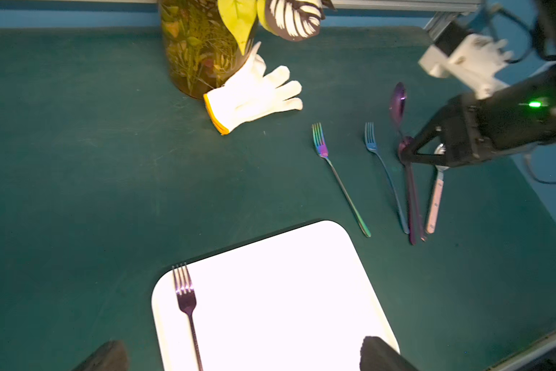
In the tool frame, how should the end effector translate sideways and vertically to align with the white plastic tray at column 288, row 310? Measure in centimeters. Aligning the claw with the white plastic tray at column 288, row 310 in the gripper frame takes 6.2 cm right and 19.2 cm down.
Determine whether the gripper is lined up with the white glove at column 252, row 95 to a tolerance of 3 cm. No.
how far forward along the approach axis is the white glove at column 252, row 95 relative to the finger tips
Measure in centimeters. Only counting the approach direction, the white glove at column 252, row 95 is forward of the fingertip plane by 40.2 cm.
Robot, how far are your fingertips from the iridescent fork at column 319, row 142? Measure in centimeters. The iridescent fork at column 319, row 142 sits 40.7 cm from the gripper's fingertips.
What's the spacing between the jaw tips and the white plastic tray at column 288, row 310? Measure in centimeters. From the fingertips, the distance to the white plastic tray comes to 26.9 cm.
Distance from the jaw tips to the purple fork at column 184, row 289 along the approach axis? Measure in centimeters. Looking down the gripper's axis, the fingertips are behind the purple fork at column 184, row 289 by 17.4 cm.
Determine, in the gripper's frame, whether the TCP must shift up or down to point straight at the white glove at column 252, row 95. To aim directly at the white glove at column 252, row 95, the end effector must shift, in its own frame, up.
